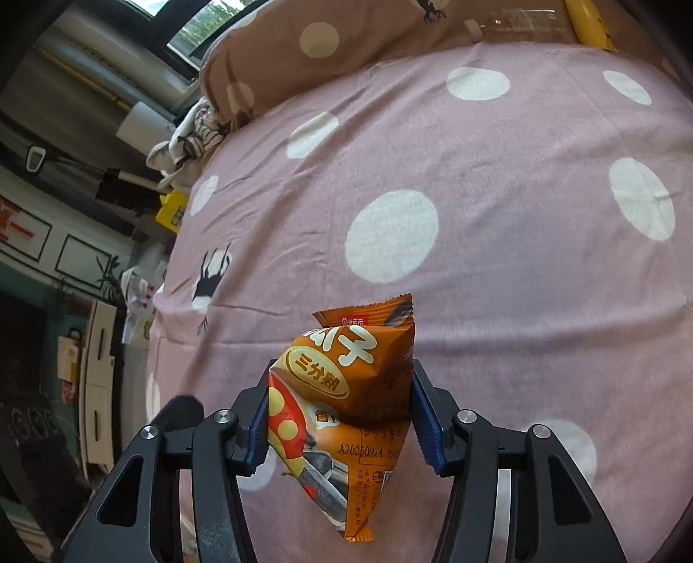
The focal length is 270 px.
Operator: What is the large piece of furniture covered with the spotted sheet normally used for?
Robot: Sleeping
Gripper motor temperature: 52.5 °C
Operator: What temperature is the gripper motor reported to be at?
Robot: 52.5 °C
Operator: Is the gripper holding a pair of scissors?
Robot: No, it isn't
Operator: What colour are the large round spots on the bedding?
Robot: White
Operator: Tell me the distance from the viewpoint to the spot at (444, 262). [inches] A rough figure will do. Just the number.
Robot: 6
